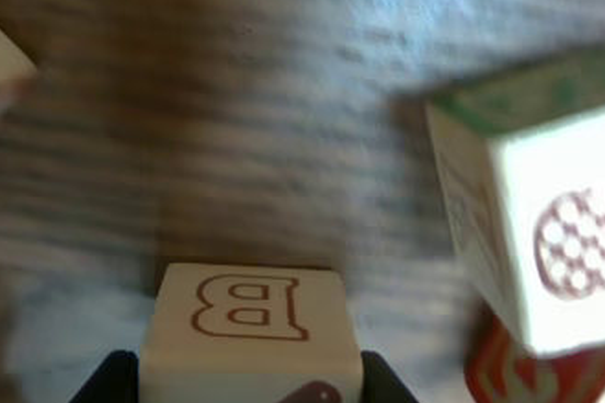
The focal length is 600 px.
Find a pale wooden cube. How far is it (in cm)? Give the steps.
Position in the image: (251, 374)
Edges: (140, 384), (359, 389)
Size in the image = sqrt((359 - 140)^2 + (389 - 384)^2) = 219 px
True size: about 2.9 cm
Distance from the camera = focal length * true size / size in the image = 600 * 2.9 / 219 = 7.9 cm
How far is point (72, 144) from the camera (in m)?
0.103
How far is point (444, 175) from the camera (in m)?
0.098
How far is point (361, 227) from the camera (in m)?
0.106
